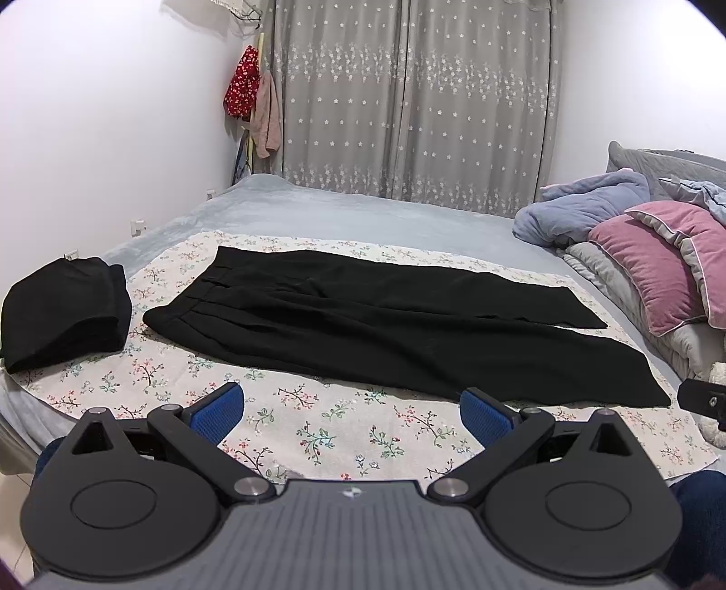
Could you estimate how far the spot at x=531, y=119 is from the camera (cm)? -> 202.6 centimetres from the camera.
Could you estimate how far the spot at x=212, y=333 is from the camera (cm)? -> 47.8 centimetres from the camera.
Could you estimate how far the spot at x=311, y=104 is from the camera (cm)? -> 218.2 centimetres from the camera.
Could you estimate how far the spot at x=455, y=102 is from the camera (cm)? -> 206.5 centimetres from the camera.
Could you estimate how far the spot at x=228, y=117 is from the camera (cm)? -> 213.6 centimetres from the camera.
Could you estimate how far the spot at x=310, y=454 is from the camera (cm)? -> 32.6 centimetres from the camera.
